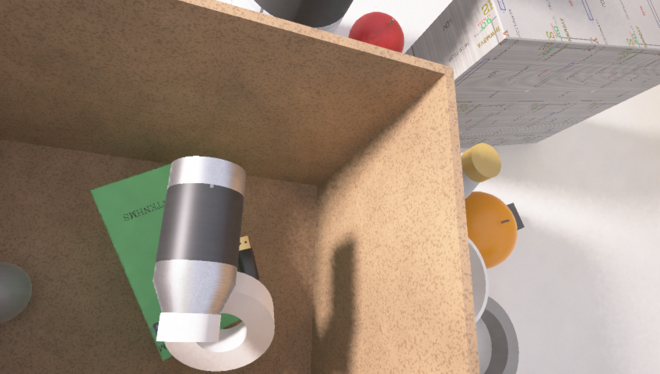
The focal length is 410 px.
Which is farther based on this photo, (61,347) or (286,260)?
(286,260)

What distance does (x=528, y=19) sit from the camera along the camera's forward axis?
28.6 centimetres

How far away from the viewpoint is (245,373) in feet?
1.142

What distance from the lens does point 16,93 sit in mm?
264

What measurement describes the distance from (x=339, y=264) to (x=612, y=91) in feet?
1.106

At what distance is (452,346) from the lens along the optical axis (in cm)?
19.6

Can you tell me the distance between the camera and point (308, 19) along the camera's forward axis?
0.281 meters

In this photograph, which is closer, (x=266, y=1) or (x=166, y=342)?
(x=166, y=342)

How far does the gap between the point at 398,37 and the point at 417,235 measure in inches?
11.58

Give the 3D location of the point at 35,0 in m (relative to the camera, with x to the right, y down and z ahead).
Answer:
(-0.134, -0.085, 0.186)

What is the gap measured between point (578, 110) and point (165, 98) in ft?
1.430

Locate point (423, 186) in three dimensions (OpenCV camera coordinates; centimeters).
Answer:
(5.5, 0.0, 23.8)

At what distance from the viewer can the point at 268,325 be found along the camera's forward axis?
254 mm

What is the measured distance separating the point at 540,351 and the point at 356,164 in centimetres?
33.2

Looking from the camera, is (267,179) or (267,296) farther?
(267,179)

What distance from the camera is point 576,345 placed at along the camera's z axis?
0.493 metres

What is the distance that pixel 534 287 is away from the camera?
19.53 inches
